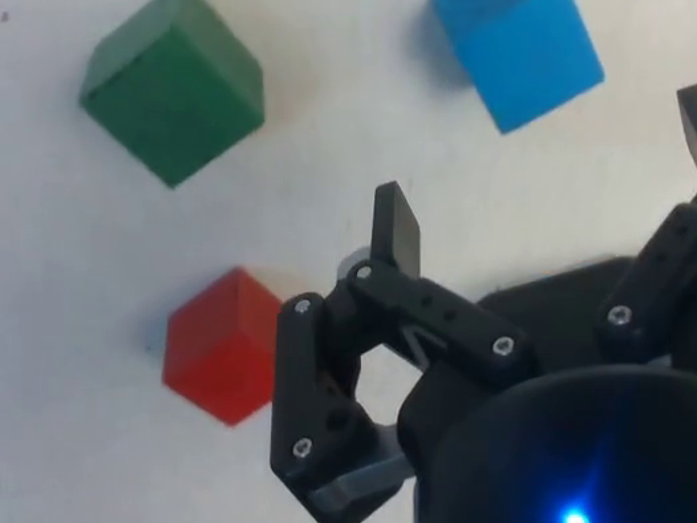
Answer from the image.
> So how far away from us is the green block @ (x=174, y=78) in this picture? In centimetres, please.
30.0 cm.
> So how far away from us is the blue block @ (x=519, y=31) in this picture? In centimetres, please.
31.4 cm.
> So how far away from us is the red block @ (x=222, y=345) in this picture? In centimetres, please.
38.3 cm.
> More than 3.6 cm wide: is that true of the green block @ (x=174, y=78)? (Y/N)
Y.
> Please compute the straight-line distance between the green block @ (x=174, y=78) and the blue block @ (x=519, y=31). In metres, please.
0.132 m.
